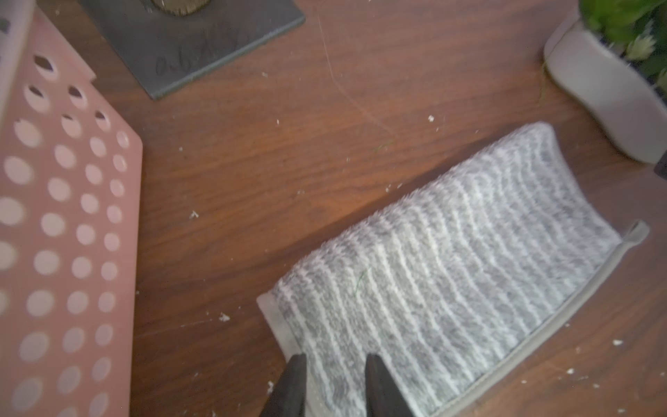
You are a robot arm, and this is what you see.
Q1. depth of the spot at pixel (314, 168)
[inches]
A1. 7.6 in

Q2. Range to the spot at pixel (514, 14)? [inches]
A2. 11.8 in

Q3. Depth estimate for the spot at pixel (95, 241), please. [inches]
A3. 4.6 in

Q4. checking depth order, the spot at pixel (545, 94) or the spot at pixel (342, 306) nearer the camera?
A4. the spot at pixel (342, 306)

Q5. Depth reading at the spot at pixel (65, 243)? [inches]
A5. 4.0 in

